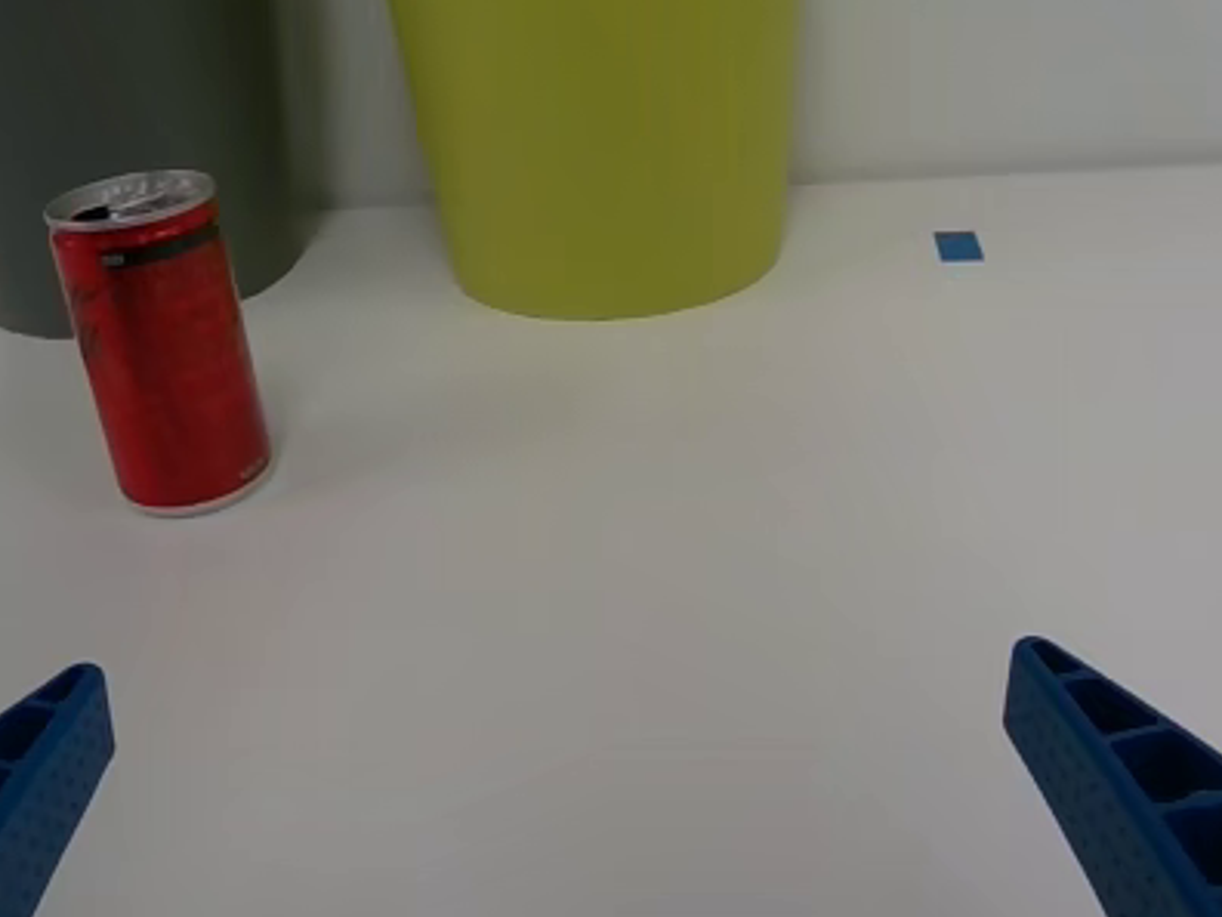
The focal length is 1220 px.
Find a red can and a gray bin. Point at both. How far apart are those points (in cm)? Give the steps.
Red can: pixel (149, 288), depth: about 36.5 cm
Gray bin: pixel (38, 1), depth: about 48.2 cm
Offset across the image: about 14.7 cm
Depth offset = 48.2 - 36.5 = 11.7 cm
Total distance = sqrt(offset across the image^2 + depth offset^2) = sqrt(14.7^2 + 11.7^2) = 18.8 cm
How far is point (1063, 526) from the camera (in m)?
0.353
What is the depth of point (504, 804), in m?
0.276
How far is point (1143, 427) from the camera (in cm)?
39.9
